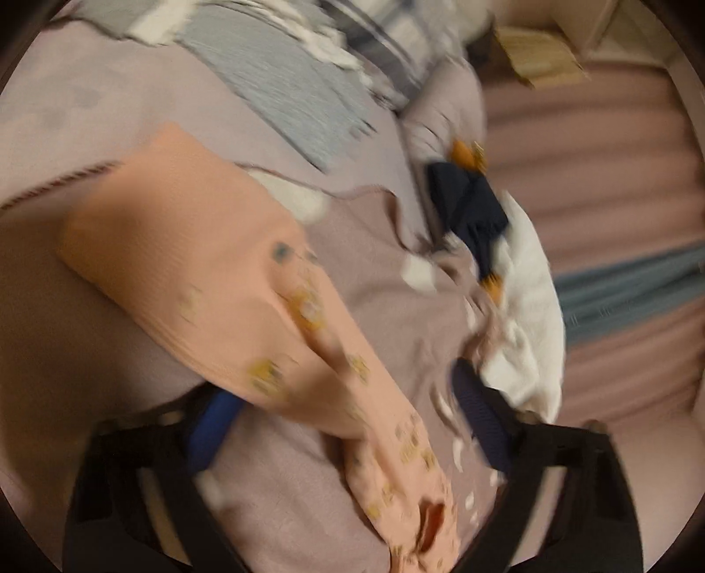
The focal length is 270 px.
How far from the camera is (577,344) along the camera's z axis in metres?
0.974

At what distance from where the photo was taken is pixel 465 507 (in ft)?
1.357

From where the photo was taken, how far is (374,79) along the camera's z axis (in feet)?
1.059

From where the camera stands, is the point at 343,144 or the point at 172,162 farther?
the point at 343,144

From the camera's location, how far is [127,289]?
68 mm

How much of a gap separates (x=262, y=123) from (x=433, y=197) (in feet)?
1.210

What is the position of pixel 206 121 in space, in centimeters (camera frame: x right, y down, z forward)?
(-7.9, -9.0, 11.0)

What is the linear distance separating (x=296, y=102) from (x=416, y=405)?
1.028 ft

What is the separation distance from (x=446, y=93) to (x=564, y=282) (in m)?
1.050

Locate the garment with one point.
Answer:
[212,273]

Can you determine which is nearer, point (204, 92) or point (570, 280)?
point (204, 92)

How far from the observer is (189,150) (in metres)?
0.094

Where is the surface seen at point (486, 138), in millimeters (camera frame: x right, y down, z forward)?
(616, -693, 1002)

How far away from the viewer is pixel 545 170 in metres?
0.910

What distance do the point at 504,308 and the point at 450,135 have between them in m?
0.380

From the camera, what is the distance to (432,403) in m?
0.318

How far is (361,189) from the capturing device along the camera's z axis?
25.9 cm

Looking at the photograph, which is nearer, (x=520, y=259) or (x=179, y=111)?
(x=179, y=111)
